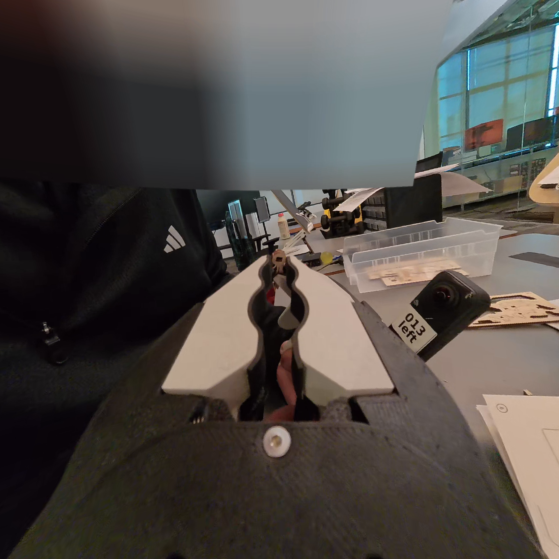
Of the pair the spot at (473, 361) and the spot at (327, 240), the one farther out is the spot at (327, 240).
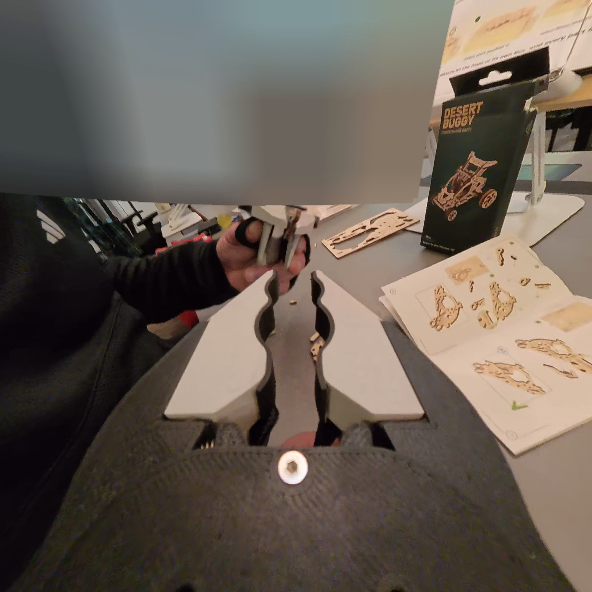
Of the pair the spot at (568, 160) and the spot at (4, 484), the one farther out is the spot at (568, 160).
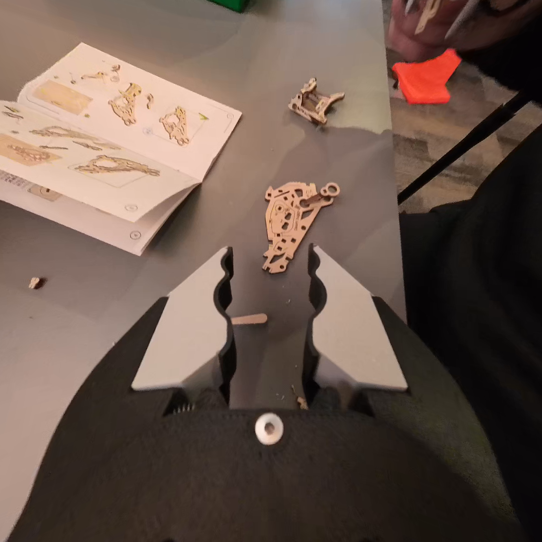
Of the pair the spot at (341, 127) and the spot at (515, 168), the one farther out is the spot at (341, 127).
